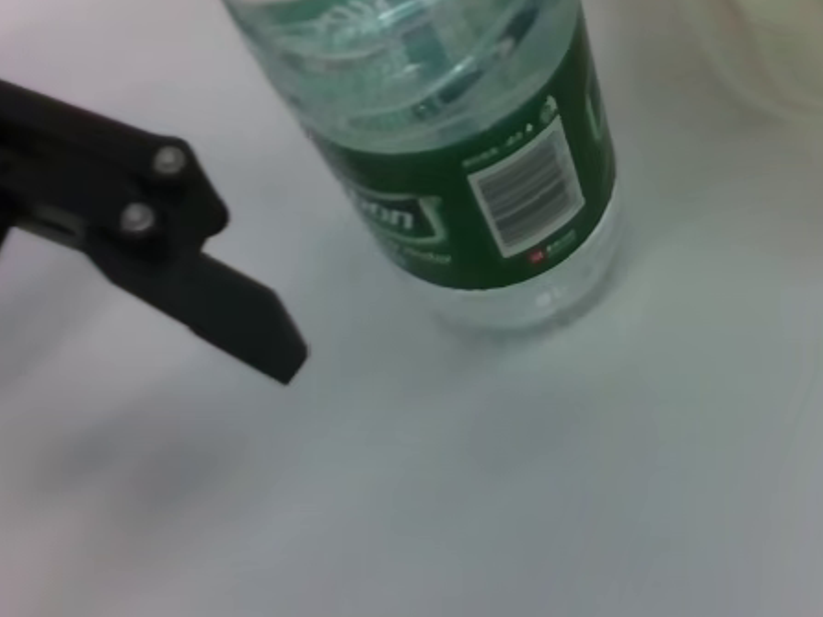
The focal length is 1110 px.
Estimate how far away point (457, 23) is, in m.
0.18
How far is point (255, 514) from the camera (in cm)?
26.4
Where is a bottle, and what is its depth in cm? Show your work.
Pixel: (492, 144)
Edges: (302, 128), (593, 67)
Apparent span = √((593 − 302)² + (128 − 67)²) = 297 px
Actual span ≈ 5.5 cm
Depth = focal length × actual span / apparent span = 1110 × 5.5 / 297 = 20.6 cm
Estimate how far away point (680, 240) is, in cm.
27.7
